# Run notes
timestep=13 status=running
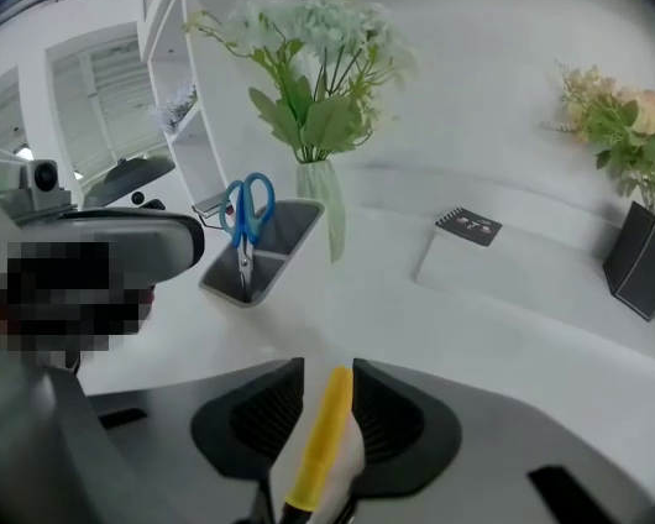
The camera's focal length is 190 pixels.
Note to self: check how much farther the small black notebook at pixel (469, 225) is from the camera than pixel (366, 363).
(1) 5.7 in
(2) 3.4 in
1
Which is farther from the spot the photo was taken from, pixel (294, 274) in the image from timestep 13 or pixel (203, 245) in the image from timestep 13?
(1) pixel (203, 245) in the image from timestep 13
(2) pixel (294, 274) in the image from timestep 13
2
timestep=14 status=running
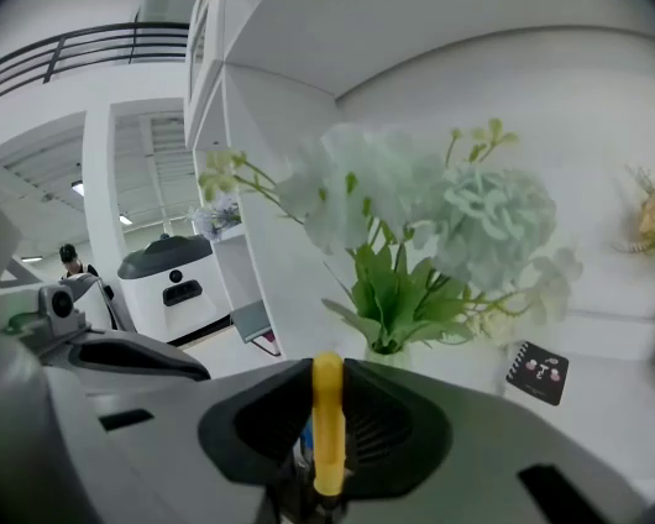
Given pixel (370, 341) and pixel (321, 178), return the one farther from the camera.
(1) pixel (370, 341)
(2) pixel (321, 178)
1
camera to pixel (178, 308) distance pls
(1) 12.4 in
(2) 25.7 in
2
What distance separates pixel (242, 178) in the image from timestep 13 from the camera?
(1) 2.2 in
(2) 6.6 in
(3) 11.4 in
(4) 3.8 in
3
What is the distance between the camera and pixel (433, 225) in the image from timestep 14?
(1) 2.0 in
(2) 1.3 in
1
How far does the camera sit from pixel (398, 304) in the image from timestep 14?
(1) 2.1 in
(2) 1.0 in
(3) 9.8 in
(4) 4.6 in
4
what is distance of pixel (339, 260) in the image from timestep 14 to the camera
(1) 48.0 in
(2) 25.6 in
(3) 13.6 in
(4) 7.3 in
3
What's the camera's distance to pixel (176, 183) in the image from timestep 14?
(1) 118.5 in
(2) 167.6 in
1
